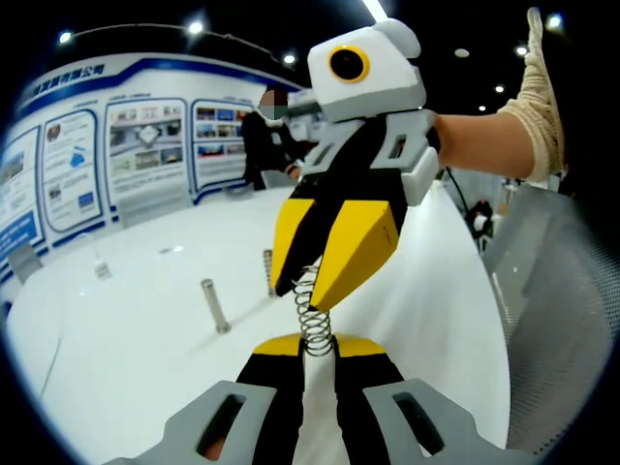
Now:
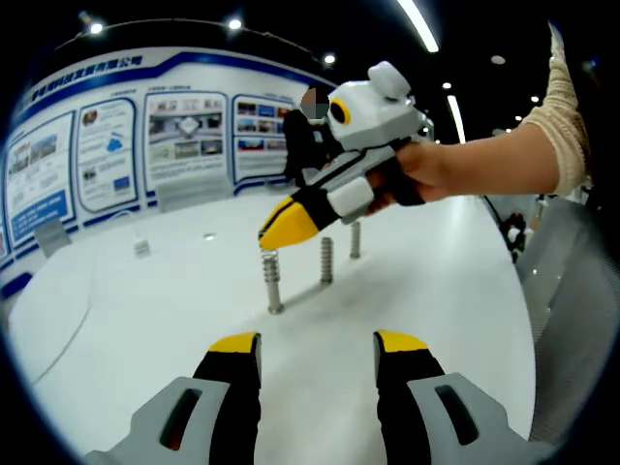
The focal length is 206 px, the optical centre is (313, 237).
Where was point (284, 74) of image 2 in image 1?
[243, 76]
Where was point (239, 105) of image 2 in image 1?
[198, 110]
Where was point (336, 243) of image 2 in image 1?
hidden
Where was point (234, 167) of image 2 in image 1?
[195, 174]
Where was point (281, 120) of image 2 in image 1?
[240, 123]
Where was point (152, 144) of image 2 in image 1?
[113, 157]
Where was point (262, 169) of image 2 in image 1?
[221, 174]
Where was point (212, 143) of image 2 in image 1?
[172, 152]
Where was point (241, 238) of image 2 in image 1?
[200, 252]
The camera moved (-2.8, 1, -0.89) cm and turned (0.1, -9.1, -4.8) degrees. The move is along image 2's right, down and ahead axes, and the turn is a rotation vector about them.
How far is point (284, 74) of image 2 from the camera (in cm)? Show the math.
In image 1: (243, 76)
Lens distortion: too large to triangulate
Estimated depth ≈ 218.2 cm
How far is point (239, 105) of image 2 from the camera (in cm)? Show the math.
In image 1: (198, 110)
Lens distortion: too large to triangulate
Estimated depth ≈ 193.0 cm
